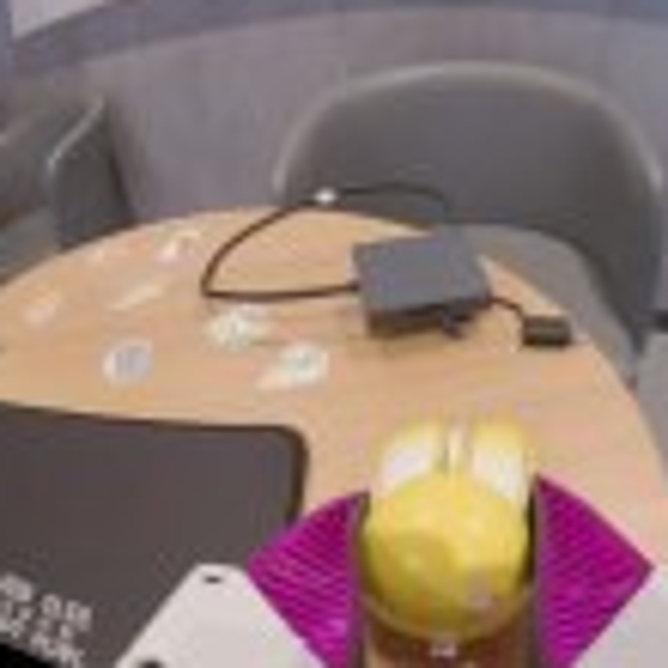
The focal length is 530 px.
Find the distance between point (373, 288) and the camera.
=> 11.5 inches.
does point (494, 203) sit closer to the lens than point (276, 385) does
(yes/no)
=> No.
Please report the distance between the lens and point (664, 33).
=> 34.9 inches.
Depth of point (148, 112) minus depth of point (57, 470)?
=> 47.9 inches.
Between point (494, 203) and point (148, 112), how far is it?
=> 43.1 inches.
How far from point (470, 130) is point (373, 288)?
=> 32.2 inches.
